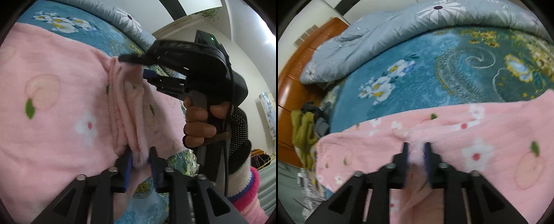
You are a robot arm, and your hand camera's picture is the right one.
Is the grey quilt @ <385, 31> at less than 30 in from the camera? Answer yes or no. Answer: yes
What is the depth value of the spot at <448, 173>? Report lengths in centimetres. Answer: 6.9 cm
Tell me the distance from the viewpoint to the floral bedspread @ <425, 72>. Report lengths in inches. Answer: 9.1 in
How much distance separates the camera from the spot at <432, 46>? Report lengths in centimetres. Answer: 25.6 cm
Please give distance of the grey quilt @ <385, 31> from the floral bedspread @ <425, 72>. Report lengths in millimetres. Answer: 365 mm
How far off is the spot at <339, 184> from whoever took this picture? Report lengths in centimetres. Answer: 19.6 cm
